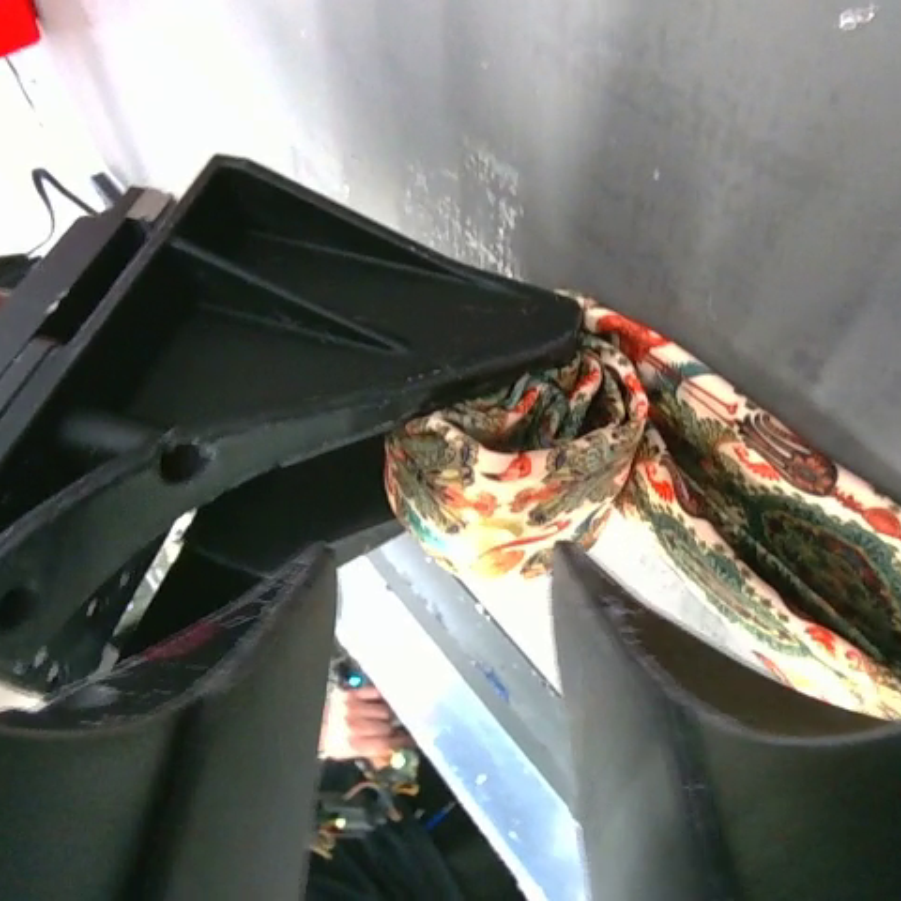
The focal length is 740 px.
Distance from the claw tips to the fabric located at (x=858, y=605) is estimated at 8 centimetres.
